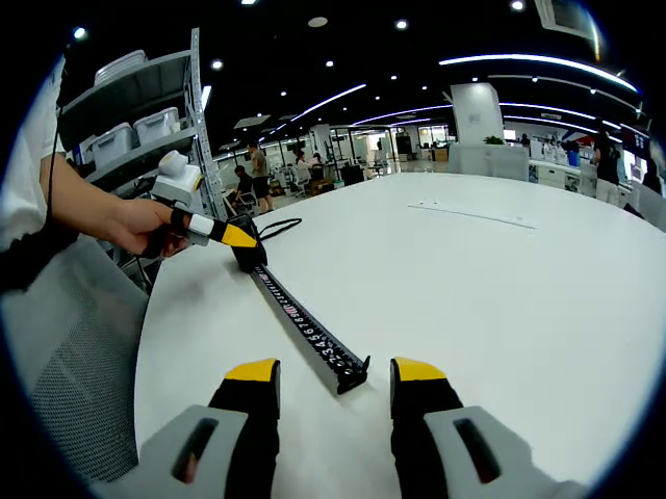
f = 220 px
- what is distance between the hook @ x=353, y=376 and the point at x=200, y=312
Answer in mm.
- Best guess: 223 mm.
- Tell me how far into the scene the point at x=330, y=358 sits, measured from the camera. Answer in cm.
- The depth is 13.9 cm.
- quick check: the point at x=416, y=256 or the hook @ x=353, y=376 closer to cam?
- The hook @ x=353, y=376 is nearer.
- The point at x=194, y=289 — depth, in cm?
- Close to 30.6 cm.
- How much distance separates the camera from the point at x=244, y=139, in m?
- 5.102 m.
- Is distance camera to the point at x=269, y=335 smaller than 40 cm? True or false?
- true
